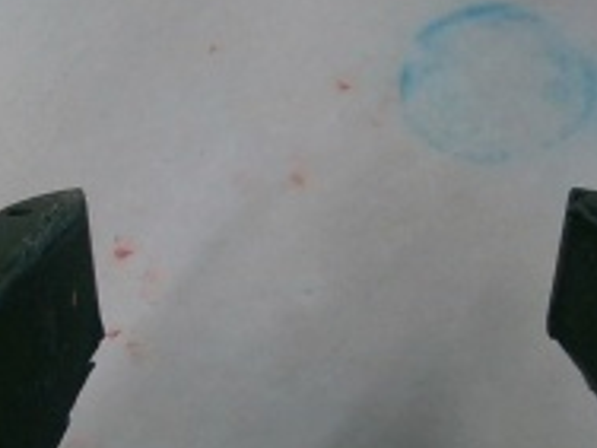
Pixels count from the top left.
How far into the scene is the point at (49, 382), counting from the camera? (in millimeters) 89 millimeters.
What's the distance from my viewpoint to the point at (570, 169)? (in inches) 6.0 inches.
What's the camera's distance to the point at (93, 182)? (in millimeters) 181 millimeters.
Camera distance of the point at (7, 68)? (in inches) 8.4 inches.
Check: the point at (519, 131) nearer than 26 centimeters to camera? Yes.
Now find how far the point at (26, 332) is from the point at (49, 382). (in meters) 0.010 meters.
